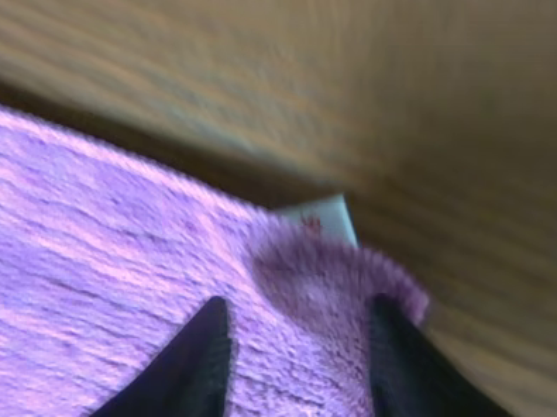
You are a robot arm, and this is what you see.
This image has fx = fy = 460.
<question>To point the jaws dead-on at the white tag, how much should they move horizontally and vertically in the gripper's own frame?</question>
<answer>0.3in right, then 0.4in up.</answer>
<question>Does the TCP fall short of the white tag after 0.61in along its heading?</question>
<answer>Yes.</answer>
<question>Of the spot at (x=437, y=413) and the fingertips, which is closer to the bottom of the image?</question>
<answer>The spot at (x=437, y=413).</answer>
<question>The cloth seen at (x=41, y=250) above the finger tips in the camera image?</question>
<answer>Yes.</answer>
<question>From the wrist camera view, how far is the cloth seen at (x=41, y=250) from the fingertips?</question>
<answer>2.9in.</answer>
